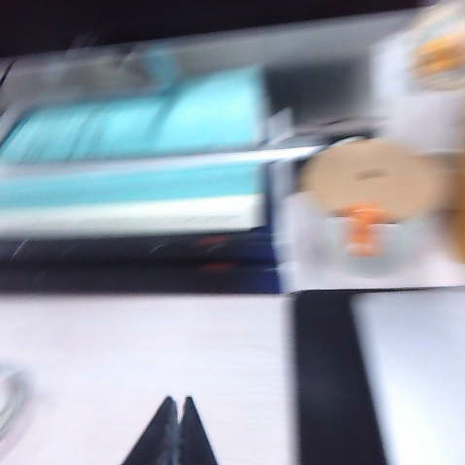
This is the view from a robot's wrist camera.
The left/right displacement of the grey laptop relative to the tool tip is 14.5 centimeters right.
Along the tool axis, the grey laptop sits beyond the tool tip by 12.9 centimeters.
